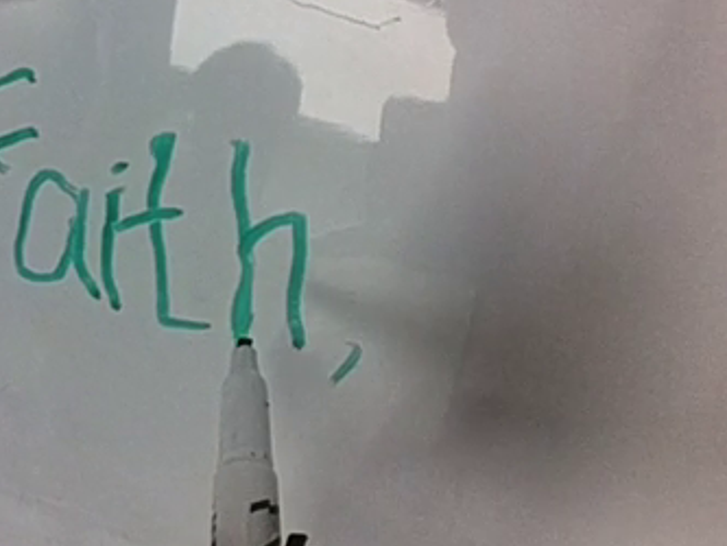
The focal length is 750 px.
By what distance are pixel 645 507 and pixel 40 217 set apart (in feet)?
0.519

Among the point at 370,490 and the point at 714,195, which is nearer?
the point at 714,195

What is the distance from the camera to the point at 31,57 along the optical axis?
0.149 metres

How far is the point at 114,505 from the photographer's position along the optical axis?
7.67 inches

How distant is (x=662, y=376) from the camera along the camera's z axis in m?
0.153

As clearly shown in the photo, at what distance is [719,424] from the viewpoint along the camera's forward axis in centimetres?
15.6

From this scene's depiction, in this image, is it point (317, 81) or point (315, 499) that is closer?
point (317, 81)

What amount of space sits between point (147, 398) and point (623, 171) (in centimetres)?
12.1

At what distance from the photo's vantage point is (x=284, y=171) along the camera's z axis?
0.150 metres

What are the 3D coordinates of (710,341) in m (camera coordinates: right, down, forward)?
(0.074, 0.015, 0.149)

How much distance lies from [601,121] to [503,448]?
75 mm

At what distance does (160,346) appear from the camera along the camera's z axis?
171mm

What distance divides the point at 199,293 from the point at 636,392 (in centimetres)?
9.8

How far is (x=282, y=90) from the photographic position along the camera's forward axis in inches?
5.64

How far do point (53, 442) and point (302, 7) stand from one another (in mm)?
133

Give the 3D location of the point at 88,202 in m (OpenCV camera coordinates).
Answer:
(-0.061, -0.016, 0.160)

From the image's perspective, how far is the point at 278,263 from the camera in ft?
0.518

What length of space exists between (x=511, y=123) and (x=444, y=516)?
0.094 metres

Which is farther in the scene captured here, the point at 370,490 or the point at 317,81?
the point at 370,490

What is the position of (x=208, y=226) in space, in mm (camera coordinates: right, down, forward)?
(-33, -10, 157)

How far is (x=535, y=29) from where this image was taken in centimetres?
13.1
